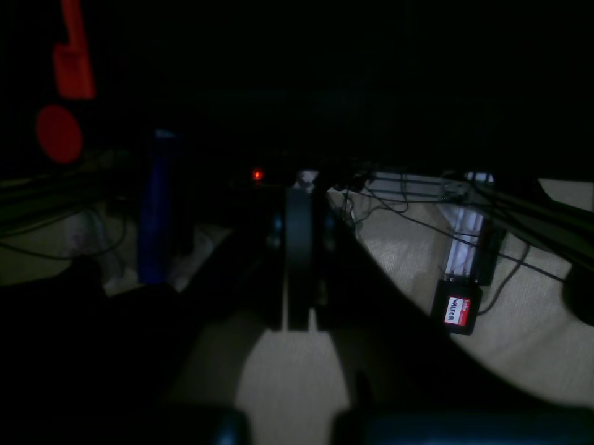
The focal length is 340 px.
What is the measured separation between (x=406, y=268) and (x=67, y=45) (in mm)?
910

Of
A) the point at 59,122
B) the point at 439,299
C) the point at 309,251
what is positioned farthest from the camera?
the point at 439,299

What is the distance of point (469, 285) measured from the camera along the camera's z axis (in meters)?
0.897

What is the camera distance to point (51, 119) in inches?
5.20

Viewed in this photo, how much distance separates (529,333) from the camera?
94.9 cm

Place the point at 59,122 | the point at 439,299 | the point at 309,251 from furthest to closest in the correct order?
1. the point at 439,299
2. the point at 59,122
3. the point at 309,251

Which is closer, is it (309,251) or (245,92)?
(309,251)

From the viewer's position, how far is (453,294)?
35.68 inches

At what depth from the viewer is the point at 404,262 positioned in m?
0.930

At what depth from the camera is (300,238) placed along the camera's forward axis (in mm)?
93

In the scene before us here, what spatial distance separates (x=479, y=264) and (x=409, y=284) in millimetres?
185

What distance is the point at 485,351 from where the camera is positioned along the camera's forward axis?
98.2 centimetres

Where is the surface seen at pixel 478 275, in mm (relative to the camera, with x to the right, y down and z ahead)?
(486, 144, 899)

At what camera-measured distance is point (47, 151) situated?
0.130 m

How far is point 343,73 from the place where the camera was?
136 mm

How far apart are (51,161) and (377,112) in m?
0.131

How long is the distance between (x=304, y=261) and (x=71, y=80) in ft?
0.438

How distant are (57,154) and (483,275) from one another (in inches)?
38.75

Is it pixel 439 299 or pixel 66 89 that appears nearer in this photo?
pixel 66 89

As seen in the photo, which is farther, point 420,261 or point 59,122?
point 420,261

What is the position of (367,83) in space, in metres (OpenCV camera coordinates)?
(0.028, -0.056, 0.135)

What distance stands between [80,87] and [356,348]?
15.7 cm

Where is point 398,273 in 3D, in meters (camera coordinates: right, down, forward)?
(0.283, 0.143, 0.941)
